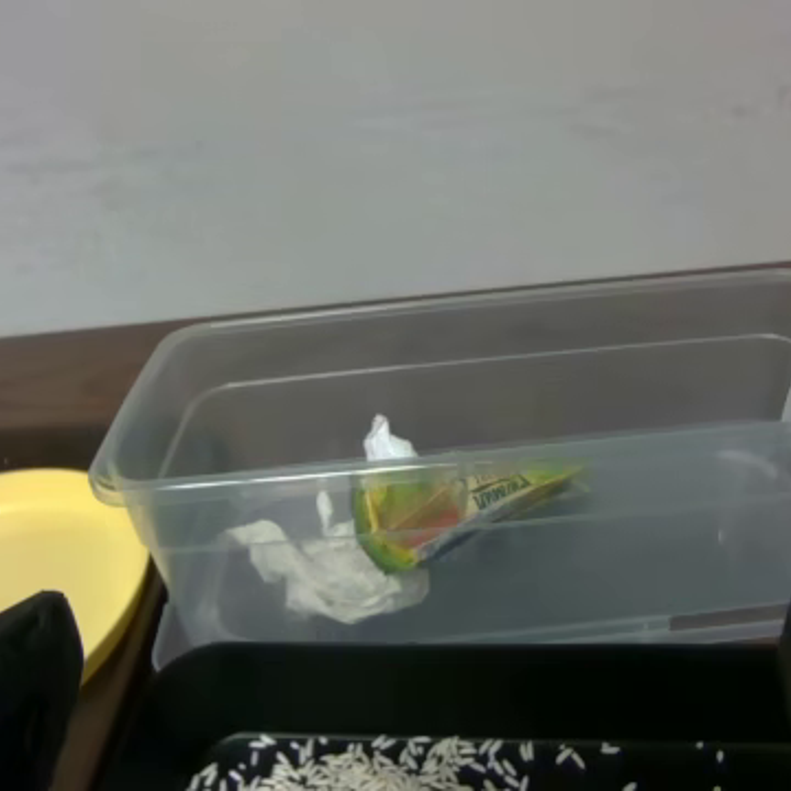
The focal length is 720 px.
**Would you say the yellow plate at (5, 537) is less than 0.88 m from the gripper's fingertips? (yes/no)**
yes

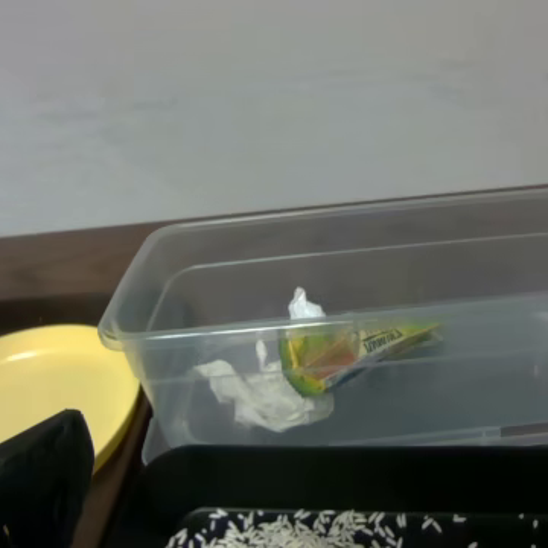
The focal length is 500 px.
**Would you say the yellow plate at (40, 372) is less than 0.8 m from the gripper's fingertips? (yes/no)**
yes

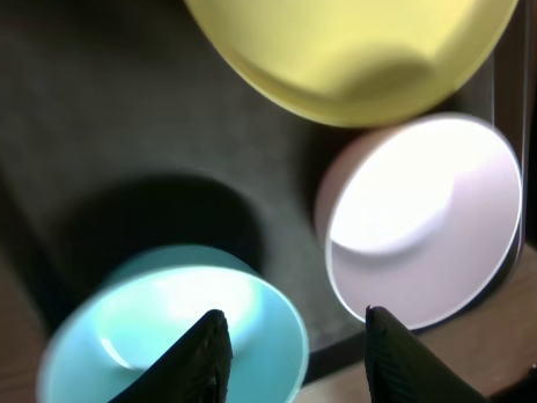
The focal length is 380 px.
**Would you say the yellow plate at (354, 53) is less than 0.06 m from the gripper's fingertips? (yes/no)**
no

